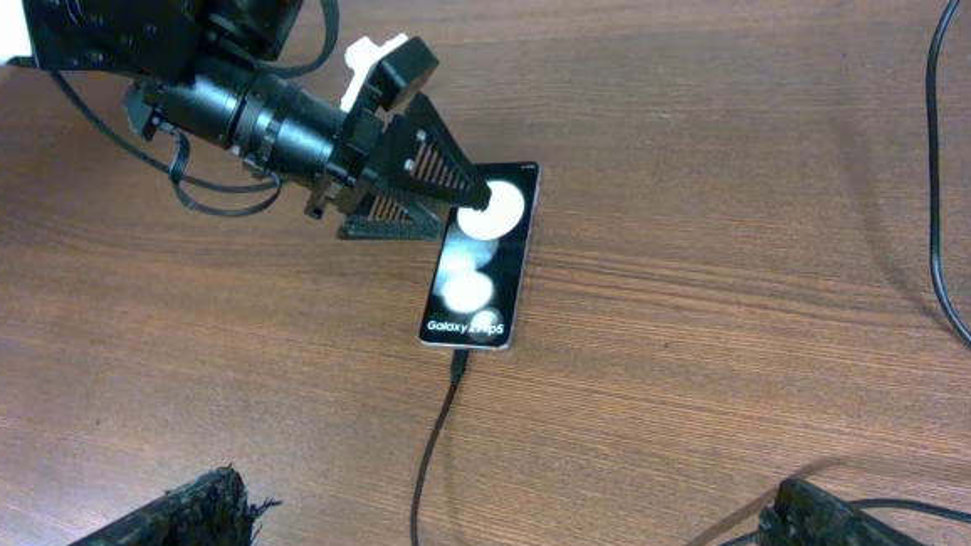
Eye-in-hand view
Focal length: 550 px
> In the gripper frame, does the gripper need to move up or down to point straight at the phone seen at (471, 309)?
Down.
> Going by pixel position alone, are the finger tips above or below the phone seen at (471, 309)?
Below.
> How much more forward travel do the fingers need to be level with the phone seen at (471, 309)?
29.5 centimetres.
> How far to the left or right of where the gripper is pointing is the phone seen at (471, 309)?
3.3 centimetres to the left.
